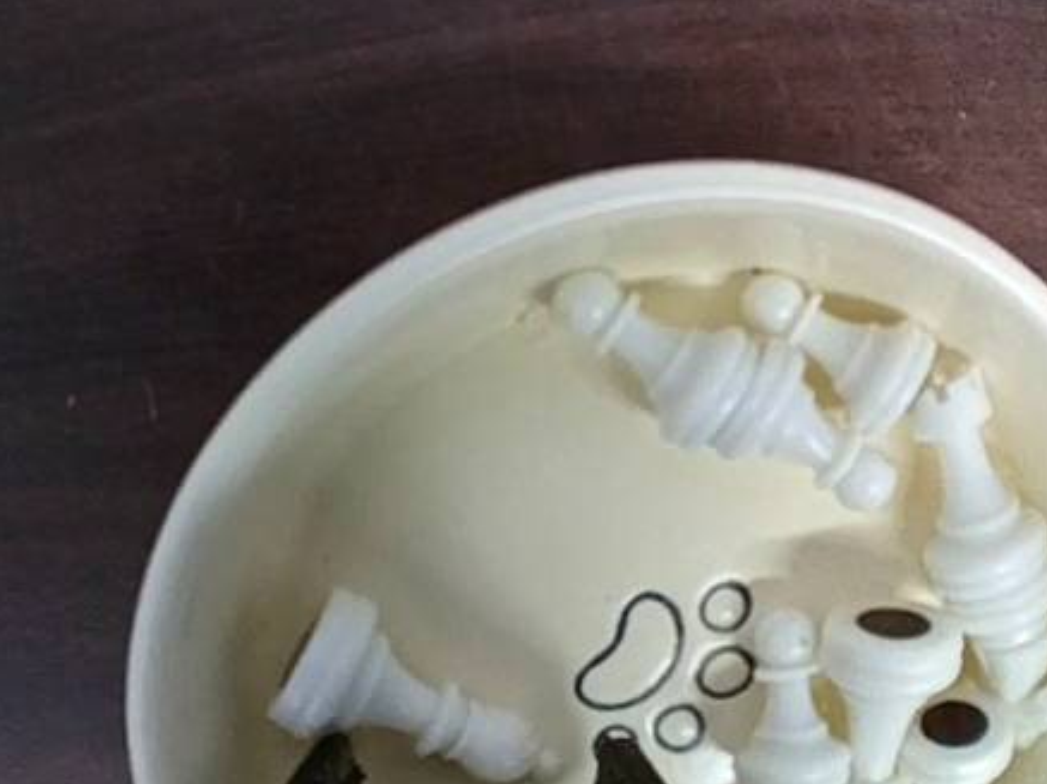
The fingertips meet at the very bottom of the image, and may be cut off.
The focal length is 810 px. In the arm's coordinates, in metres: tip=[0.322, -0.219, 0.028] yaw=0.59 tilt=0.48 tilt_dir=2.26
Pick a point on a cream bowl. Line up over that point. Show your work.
Cream bowl: at (434, 454)
Where the gripper would land: (479, 764)
Error right in the picture ≈ -0.005 m
Error up in the picture ≈ 0.041 m
Picture right, in the arm's axes = (cos(yaw), sin(yaw)) = (cos(0.59), sin(0.59)) = (0.831, 0.556)
Picture up, in the arm's axes = (-sin(yaw), cos(yaw)) = (-0.556, 0.831)
Move = error right · picture right + error up · picture up = -0.005 · (0.831, 0.556) + 0.041 · (-0.556, 0.831) = (-0.027, 0.031) m
Goal = tip + move = (0.322, -0.219) + (-0.027, 0.031) = (0.295, -0.188) m
Length of the move = √((-0.027)² + 0.031²) = 0.041 m
Lined up before the move (within 0.02 m)? 0.041 ≥ 0.02, so no
